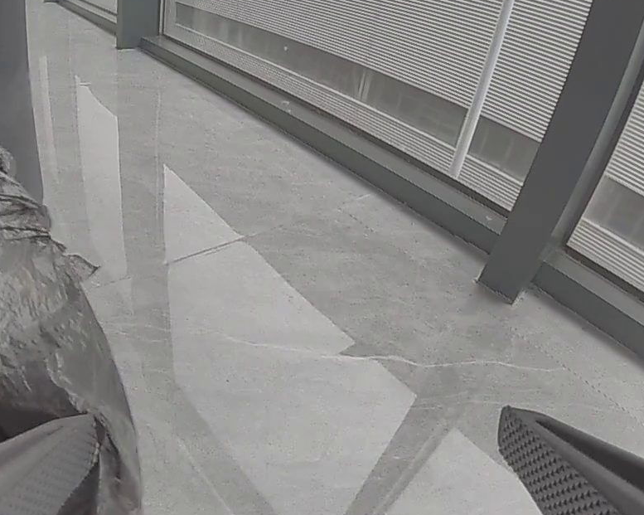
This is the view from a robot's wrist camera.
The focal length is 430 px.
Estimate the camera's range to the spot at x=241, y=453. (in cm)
~36.2 cm

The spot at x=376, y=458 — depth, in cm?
~38.1 cm

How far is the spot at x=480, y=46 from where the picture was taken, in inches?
~24.7 in

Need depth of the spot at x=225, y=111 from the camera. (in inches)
~38.0 in

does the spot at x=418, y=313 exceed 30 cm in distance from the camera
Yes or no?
yes

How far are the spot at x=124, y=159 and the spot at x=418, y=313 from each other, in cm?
~56.0 cm

